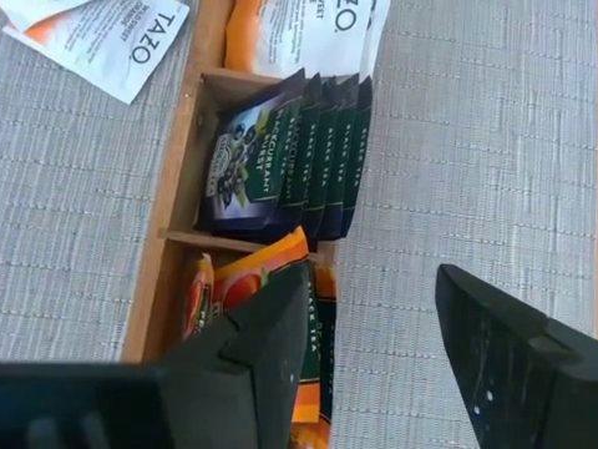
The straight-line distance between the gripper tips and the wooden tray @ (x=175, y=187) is 10.8 centimeters.
